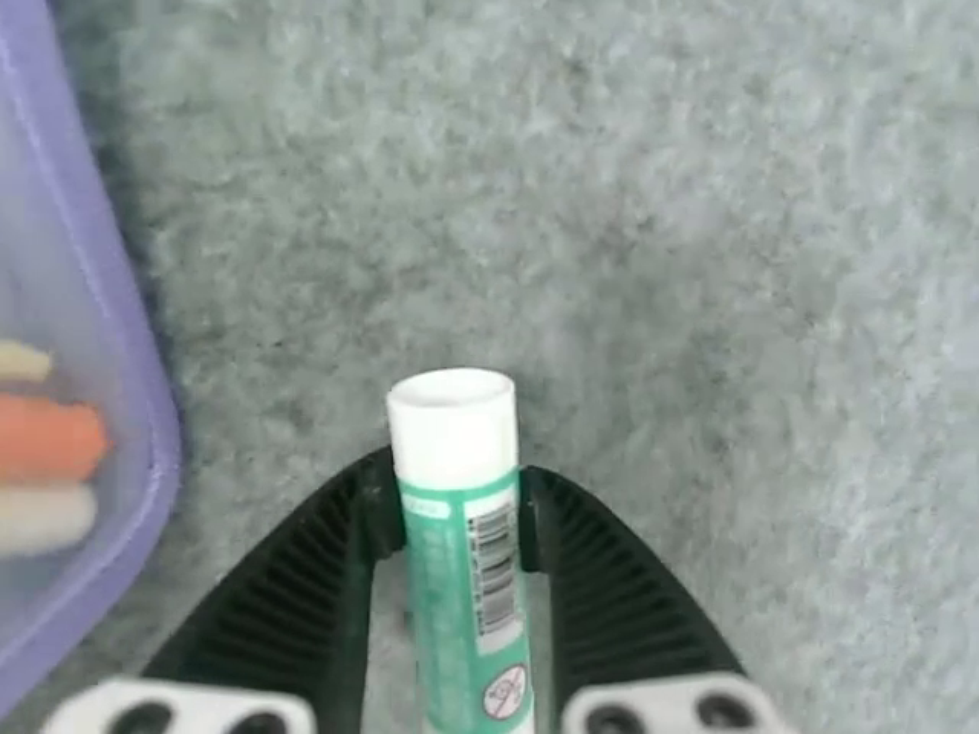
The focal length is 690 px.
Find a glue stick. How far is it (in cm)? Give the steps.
Location: (450, 416)
Edges: (408, 556), (517, 549)
Size in the image = √((517 − 408)² + (556 − 549)²) = 109 px
Physical size ≈ 1.8 cm
Distance = focal length × physical size ÷ size in the image = 690 × 1.8 ÷ 109 = 11.4 cm
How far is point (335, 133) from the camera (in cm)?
11.2
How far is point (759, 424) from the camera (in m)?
0.15
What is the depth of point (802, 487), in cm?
15.2
